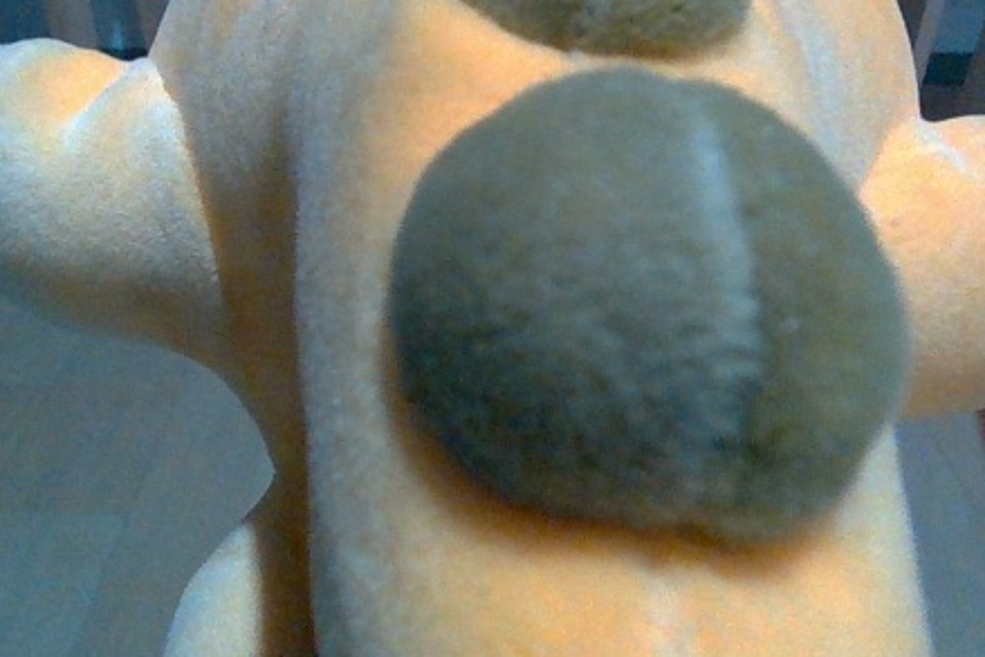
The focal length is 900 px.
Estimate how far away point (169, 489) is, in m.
0.763
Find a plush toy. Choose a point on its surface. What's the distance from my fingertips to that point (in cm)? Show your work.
Where the fingertips would meet: pixel (514, 409), depth ≈ 10.0 cm
Plush toy: pixel (517, 153), depth ≈ 5.1 cm
Ahead = object depth − fingertip depth = 5.1 − 10.0 = -4.9 cm
Right of the fingertips ≈ -0.4 cm
Down from the fingertips ≈ -2.6 cm
Distance = √(ahead² + right² + down²) = √((-4.9)² + (-0.4)² + (-2.6)²) = 5.6 cm
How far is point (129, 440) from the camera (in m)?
0.812
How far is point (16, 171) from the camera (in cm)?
11.1
